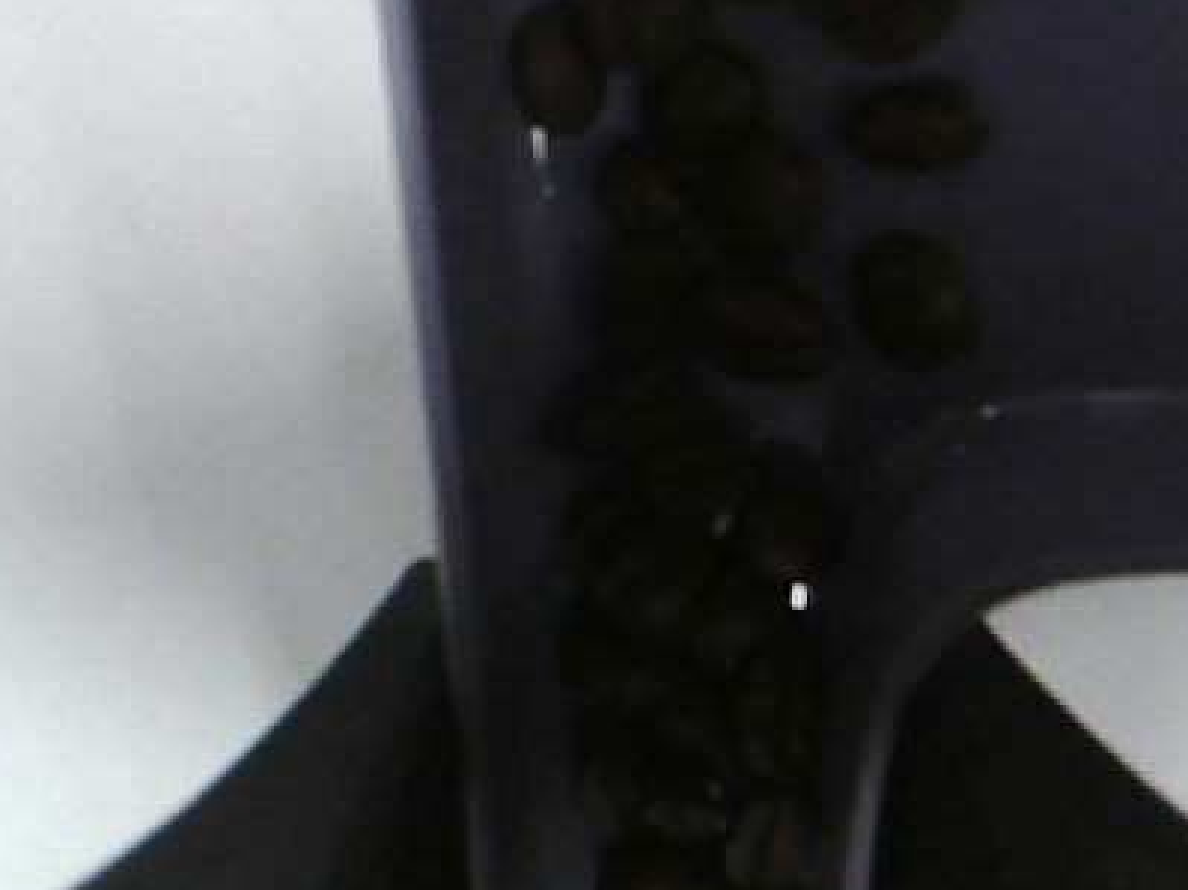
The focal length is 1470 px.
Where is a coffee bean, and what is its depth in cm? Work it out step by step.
Location: (912, 305)
Edges: (887, 235), (935, 363)
Size in pixels = √((935 - 887)² + (363 - 235)²) = 137 px
True size ≈ 1.1 cm
Depth = focal length × true size / size in pixels = 1470 × 1.1 / 137 = 11.8 cm
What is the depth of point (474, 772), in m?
0.108
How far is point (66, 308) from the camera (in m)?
0.124
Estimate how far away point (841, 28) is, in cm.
10.7
